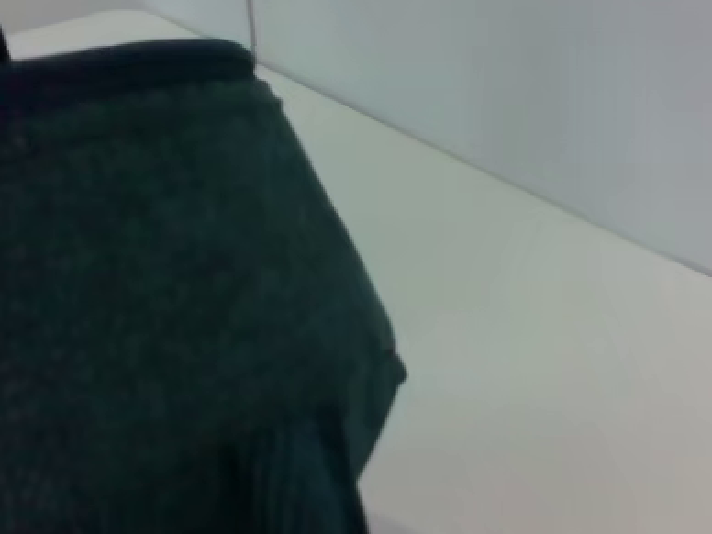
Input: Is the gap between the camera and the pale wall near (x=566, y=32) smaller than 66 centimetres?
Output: Yes
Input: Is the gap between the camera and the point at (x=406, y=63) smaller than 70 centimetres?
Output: Yes
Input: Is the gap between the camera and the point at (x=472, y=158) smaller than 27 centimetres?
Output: No
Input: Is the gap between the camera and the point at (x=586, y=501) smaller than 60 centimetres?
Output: Yes
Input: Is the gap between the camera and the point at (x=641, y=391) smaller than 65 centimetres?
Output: Yes
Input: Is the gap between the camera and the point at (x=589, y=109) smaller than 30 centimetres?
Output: No
